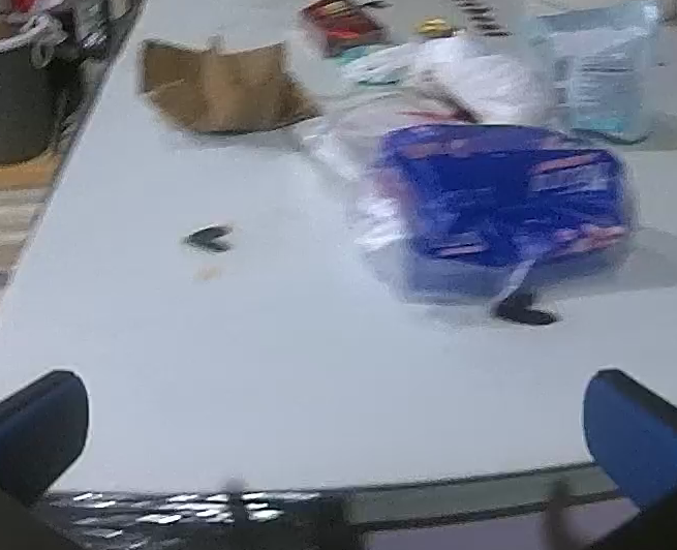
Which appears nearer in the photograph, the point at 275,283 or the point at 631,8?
the point at 275,283

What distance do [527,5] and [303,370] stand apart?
0.583 metres

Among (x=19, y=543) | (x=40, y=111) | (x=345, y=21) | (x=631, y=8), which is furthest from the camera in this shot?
(x=40, y=111)

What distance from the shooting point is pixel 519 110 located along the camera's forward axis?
463 millimetres

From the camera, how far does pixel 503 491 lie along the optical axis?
10.77 inches

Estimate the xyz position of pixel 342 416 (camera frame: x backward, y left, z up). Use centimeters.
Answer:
(-29.7, -0.2, -5.5)

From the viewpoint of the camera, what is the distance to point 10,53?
1.382m

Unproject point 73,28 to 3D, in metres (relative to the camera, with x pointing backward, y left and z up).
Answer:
(-1.527, 0.574, 0.520)

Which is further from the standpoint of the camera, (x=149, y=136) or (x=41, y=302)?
(x=149, y=136)

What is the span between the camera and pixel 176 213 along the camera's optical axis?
16.55 inches

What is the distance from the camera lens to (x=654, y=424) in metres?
0.105

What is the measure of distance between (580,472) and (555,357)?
63mm

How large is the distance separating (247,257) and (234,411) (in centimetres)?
10.6

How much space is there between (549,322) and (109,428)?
0.642ft

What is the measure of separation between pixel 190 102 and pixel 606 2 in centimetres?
46.3

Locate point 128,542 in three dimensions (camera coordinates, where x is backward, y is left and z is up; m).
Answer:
(-0.272, 0.078, -0.102)

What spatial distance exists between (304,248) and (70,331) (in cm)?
12.5

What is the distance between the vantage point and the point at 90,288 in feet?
1.185

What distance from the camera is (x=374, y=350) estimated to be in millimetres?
327

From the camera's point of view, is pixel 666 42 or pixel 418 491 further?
pixel 666 42

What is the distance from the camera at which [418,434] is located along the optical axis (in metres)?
0.288

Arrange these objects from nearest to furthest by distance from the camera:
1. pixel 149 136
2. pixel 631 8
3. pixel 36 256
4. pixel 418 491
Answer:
pixel 418 491 → pixel 36 256 → pixel 631 8 → pixel 149 136

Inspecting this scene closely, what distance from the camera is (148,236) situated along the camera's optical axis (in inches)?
15.71
